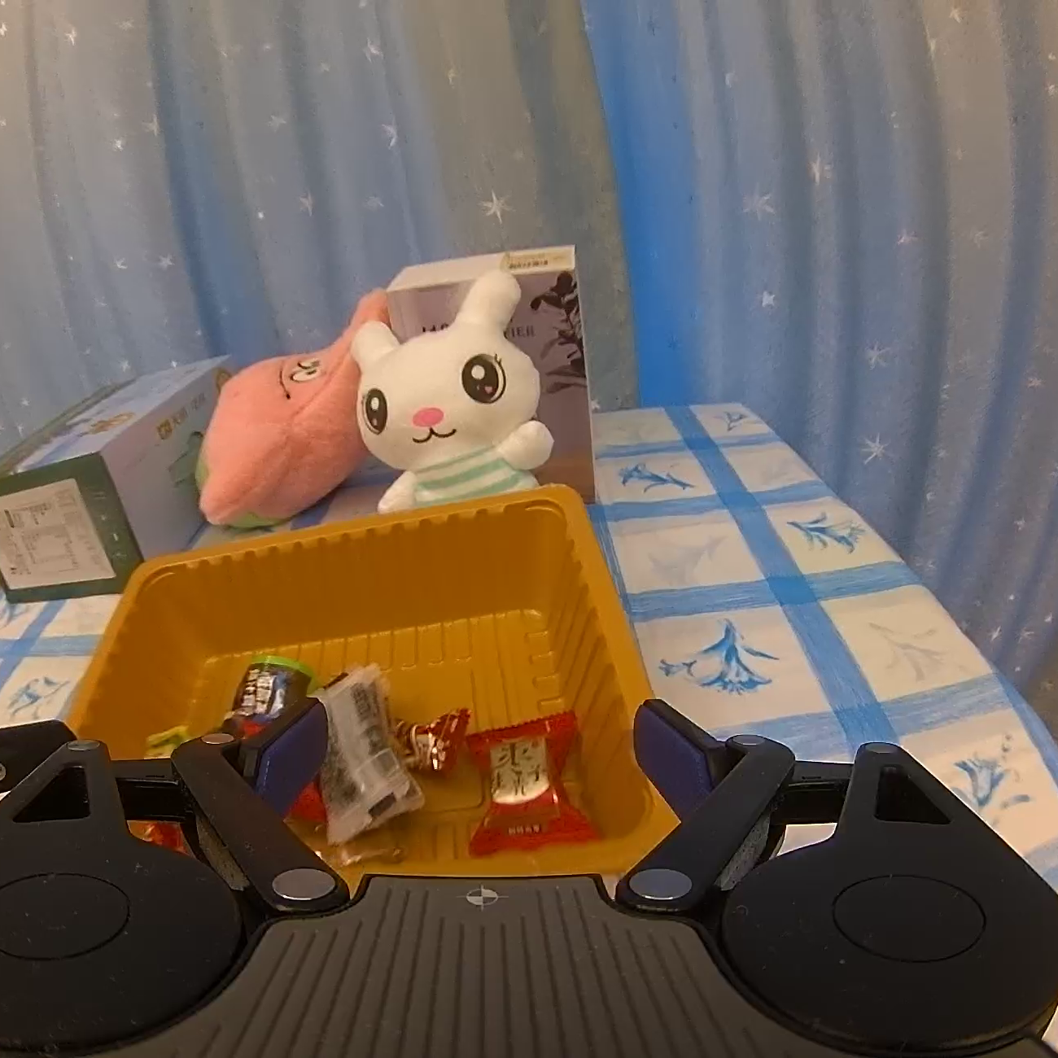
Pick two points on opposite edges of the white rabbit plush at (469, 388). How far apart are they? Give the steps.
Physical span ≈ 12.1 cm
Edges: (357, 414), (538, 373)
Span in pixels = √((538 - 357)² + (414 - 373)²) = 186 px
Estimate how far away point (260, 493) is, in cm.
43.4
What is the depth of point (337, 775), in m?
0.25
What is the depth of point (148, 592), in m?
0.33
